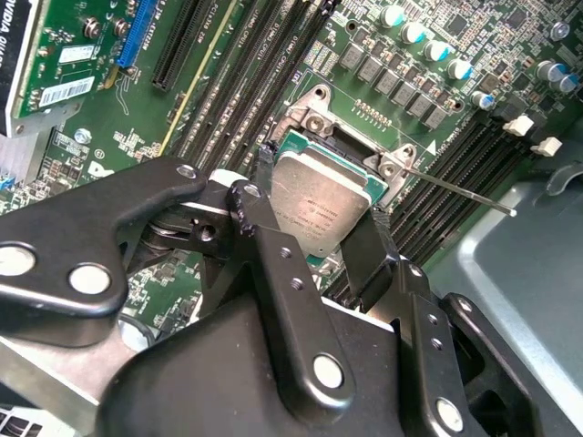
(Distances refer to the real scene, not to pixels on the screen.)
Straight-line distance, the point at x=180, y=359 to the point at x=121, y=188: 1.8 in.
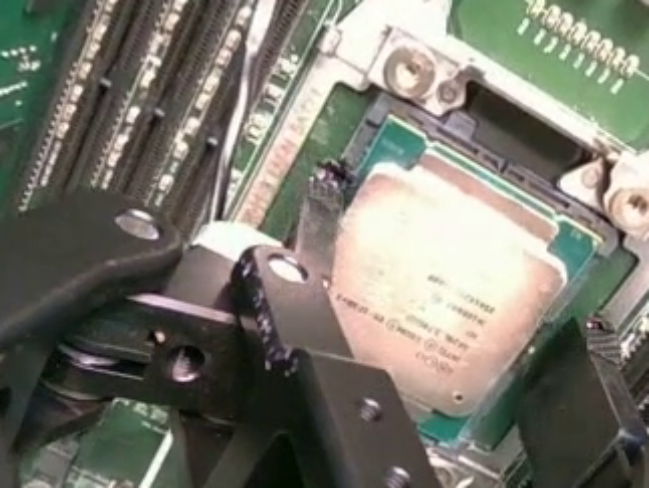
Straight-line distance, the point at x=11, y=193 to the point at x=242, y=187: 1.7 in.
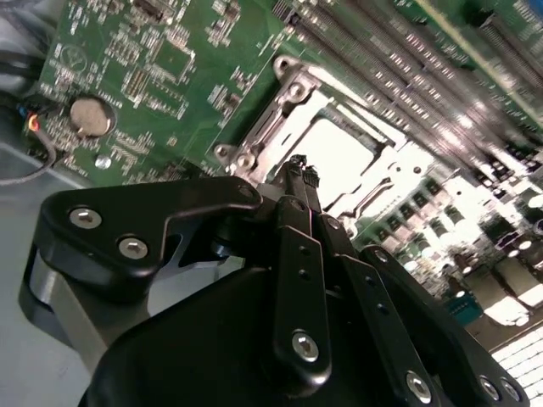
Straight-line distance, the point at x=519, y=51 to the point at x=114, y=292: 7.4 in.
